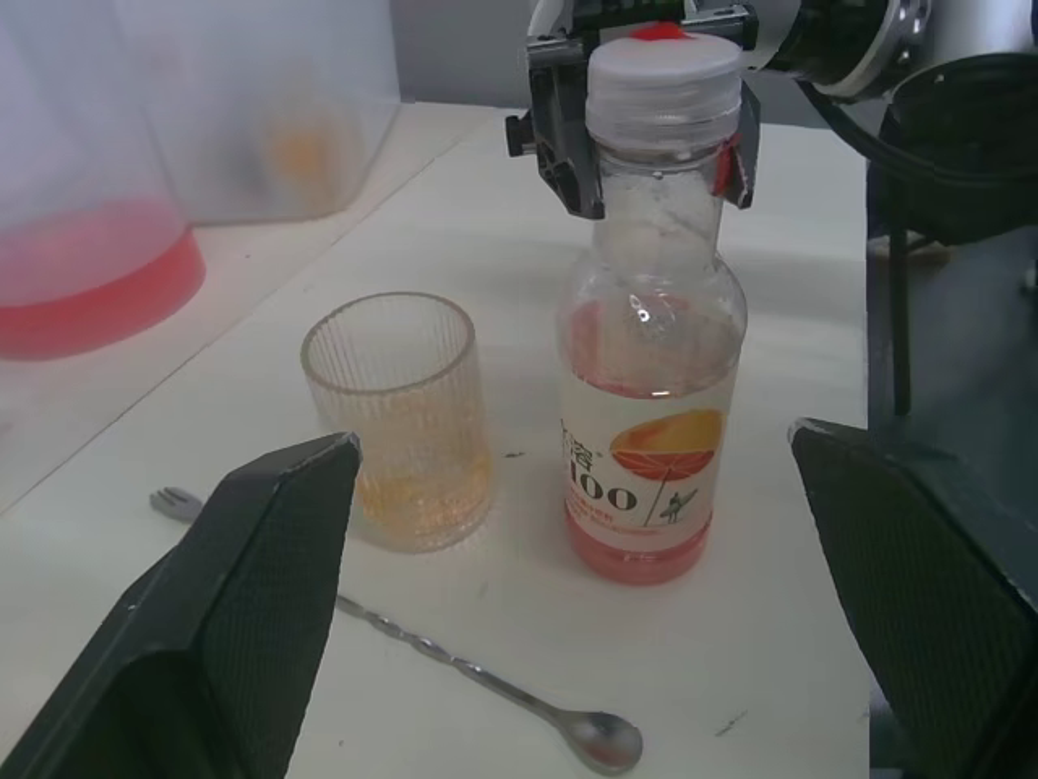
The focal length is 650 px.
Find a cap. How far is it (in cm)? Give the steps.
Position in the image: (660, 96)
Edges: (589, 93), (740, 93)
Span in pixels = 740 - 589 = 151 px
True span ~ 3.7 cm
Distance from the camera = focal length * true span / span in pixels = 650 * 3.7 / 151 = 15.9 cm
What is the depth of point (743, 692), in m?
0.23
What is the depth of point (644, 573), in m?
0.26
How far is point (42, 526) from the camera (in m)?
0.31
